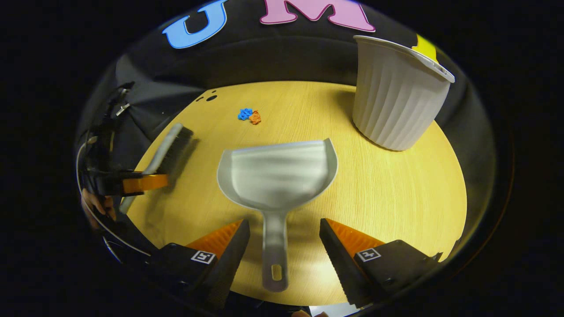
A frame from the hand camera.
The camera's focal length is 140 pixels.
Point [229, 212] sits 208 mm from the camera.
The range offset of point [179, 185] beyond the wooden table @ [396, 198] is 65 mm.
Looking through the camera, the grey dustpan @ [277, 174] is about 235 mm away.
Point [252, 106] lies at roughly 377 mm from the camera.
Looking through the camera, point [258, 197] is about 214 mm away.
